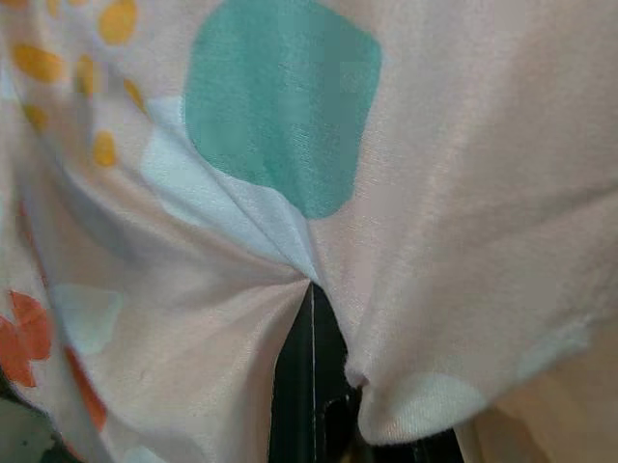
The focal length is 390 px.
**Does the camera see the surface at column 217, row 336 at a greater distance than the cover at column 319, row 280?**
yes

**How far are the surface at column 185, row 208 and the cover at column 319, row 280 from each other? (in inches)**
approximately 1.7 inches

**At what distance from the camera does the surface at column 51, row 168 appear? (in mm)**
approximately 106 millimeters

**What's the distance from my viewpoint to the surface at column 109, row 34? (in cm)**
approximately 8.8 centimeters

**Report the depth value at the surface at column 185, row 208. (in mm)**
approximately 100 millimeters

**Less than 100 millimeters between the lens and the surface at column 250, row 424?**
yes

